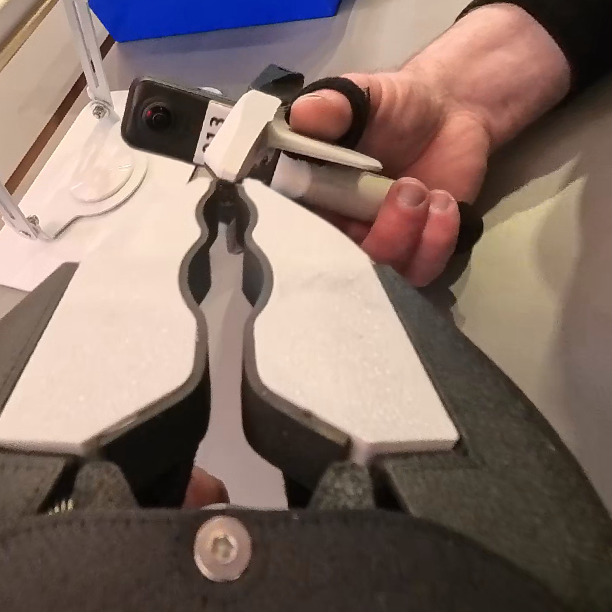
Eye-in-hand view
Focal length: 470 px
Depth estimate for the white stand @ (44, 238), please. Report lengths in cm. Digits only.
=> 34.9
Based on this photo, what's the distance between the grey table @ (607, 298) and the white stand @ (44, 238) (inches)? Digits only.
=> 14.6
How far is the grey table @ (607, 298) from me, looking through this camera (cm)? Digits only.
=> 26.2
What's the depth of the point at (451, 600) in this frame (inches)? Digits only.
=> 2.1
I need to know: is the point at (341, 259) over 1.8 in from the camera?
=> Yes
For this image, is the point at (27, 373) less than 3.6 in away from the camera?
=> Yes
